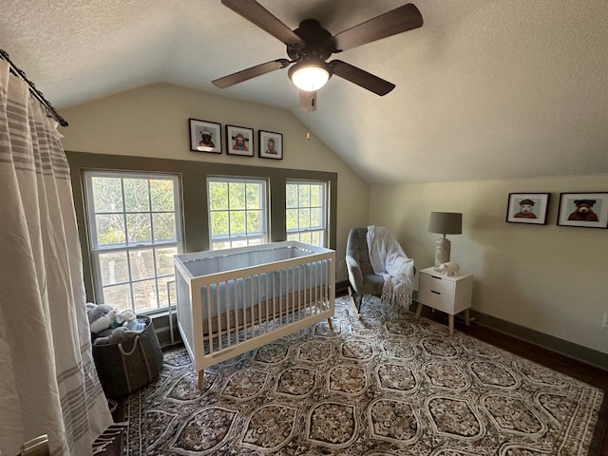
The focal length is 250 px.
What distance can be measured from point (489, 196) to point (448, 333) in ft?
4.94

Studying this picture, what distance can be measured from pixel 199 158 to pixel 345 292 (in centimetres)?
262

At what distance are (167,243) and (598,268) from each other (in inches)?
148

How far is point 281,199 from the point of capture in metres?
3.00

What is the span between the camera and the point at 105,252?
6.97 feet

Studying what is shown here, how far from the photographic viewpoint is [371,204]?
12.8 ft

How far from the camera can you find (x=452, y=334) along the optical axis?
253 cm

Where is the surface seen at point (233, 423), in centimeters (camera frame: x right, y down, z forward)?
(-44, 122, 157)

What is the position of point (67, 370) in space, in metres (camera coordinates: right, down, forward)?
(-1.08, 0.65, 1.14)

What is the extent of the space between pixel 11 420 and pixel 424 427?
191 cm

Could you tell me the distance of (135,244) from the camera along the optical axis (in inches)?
88.5

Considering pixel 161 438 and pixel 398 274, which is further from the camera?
pixel 398 274

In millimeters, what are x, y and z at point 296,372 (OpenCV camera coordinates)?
(-57, 1162, 2004)

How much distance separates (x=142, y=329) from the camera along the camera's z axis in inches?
77.6

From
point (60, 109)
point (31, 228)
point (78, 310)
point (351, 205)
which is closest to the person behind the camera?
point (31, 228)

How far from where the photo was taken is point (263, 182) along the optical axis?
9.57 feet

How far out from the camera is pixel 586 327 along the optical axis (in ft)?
7.06

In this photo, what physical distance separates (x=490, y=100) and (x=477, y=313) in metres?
2.23

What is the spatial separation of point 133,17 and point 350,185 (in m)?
2.92

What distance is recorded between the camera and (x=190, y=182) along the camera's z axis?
2389 mm

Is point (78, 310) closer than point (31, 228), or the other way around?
point (31, 228)

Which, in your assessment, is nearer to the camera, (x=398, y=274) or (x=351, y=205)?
(x=398, y=274)

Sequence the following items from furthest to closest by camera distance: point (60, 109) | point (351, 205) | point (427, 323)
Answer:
point (351, 205)
point (427, 323)
point (60, 109)
